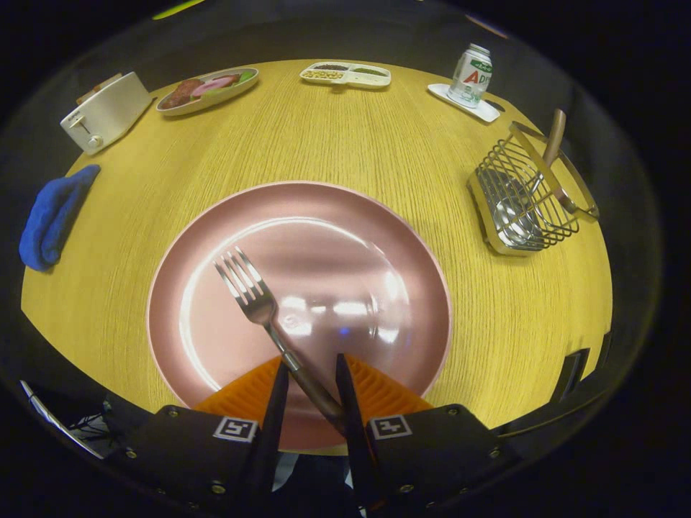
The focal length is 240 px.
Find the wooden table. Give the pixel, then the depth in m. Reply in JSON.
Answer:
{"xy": [353, 144], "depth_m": 0.219}

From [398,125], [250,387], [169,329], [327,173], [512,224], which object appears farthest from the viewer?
[398,125]

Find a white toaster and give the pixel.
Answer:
[105,112]

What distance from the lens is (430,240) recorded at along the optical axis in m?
0.183

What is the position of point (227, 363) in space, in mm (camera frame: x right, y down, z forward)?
(-77, 81, 129)

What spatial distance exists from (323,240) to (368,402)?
11.9 centimetres

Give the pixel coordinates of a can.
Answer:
(471, 75)

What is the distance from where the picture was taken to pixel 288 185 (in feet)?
0.490

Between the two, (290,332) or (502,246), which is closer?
(290,332)

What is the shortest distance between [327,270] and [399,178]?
12.4 cm

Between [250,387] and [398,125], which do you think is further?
[398,125]

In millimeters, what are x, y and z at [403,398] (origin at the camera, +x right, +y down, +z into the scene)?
(29, 72, 88)

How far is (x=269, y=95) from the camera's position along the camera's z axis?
262mm

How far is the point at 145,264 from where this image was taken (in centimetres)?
15.3

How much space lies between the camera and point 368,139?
0.225 meters

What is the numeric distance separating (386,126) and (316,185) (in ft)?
0.565

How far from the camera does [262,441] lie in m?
0.055

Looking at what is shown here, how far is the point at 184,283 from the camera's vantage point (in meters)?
0.138

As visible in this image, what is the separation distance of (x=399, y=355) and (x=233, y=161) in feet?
0.803

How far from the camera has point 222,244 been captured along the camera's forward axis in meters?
0.154
